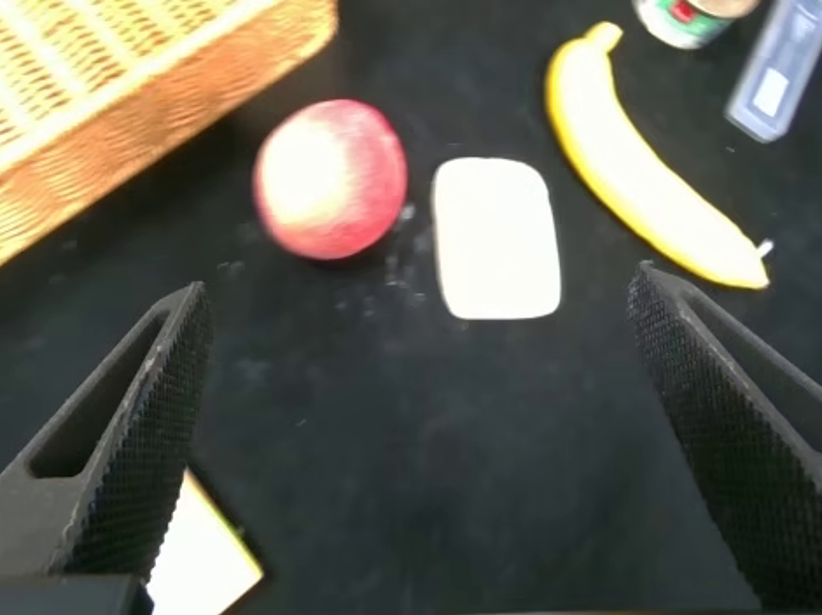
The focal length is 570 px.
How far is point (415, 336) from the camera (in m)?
0.296
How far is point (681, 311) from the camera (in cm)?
10.1
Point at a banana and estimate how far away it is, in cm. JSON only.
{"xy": [647, 194], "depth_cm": 30.5}
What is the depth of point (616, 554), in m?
0.293
